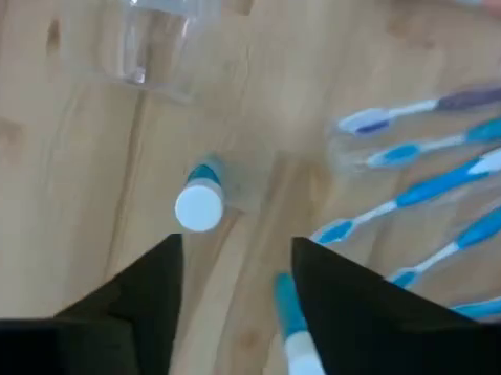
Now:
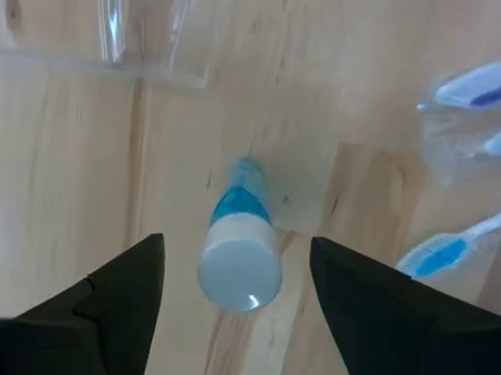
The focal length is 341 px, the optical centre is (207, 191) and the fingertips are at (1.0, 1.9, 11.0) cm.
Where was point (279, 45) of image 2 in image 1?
[241, 80]
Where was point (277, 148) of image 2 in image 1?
[235, 150]
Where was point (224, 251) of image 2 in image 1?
[193, 197]
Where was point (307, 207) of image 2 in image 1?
[252, 194]
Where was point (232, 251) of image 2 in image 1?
[197, 198]
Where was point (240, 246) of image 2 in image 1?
[202, 195]
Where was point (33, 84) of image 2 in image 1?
[63, 86]
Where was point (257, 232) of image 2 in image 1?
[212, 189]
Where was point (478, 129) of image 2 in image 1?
[363, 149]
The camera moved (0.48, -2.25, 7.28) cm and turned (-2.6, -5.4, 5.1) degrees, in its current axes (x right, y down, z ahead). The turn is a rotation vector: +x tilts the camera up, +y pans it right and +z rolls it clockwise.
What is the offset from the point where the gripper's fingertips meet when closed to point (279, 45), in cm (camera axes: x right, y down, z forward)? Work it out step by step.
In image 1: (241, 80)
Lens distortion: small
Corrected for the turn = (241, 80) rotated by (2.6, 5.4, -5.1) degrees = (264, 57)
Disparity in x = 264 - 279 = -15 px
Pixels from centre = 264 - 207 = 57 px
Depth = (focal length * move right - pixels from centre * move ahead) / disparity = (341 * 0.48 - 57 * 7.28) / (-15) = (163.68 - 414.96) / (-15) = -251.28 / (-15) = 16.8 cm
Right of the camera = (x - centre x) * depth / focal length = (279 - 207) * 16.8 / 341 = 3.5 cm
Down from the camera = (y - centre y) * depth / focal length = (45 - 191) * 16.8 / 341 = -7.2 cm
From the fingertips = (right, down, depth) - fingertips = (3.5, -7.2, 16.8) - (1.0, 1.9, 11.0) = (2.5, -9.1, 5.8) cm
Between the fingers? no
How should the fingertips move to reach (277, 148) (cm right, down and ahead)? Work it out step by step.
In image 1: (235, 150)
Lens distortion: small
Corrected for the turn = (235, 150) rotated by (2.6, 5.4, -5.1) degrees = (263, 130)
Disparity in y = 130 - 148 = -18 px
Pixels from centre = 130 - 191 = -61 px
Depth = (focal length * move down - pixels from centre * move ahead) / disparity = (341 * (-2.25) - (-61) * 7.28) / (-18) = (-767.25 - (-444.08)) / (-18) = -323.17 / (-18) = 18.0 cm
Right of the camera = (x - centre x) * depth / focal length = (277 - 207) * 18.0 / 341 = 3.7 cm
Down from the camera = (y - centre y) * depth / focal length = (148 - 191) * 18.0 / 341 = -2.3 cm
From the fingertips = (right, down, depth) - fingertips = (3.7, -2.3, 18.0) - (1.0, 1.9, 11.0) = (2.7, -4.2, 7.0) cm
Between the fingers? no
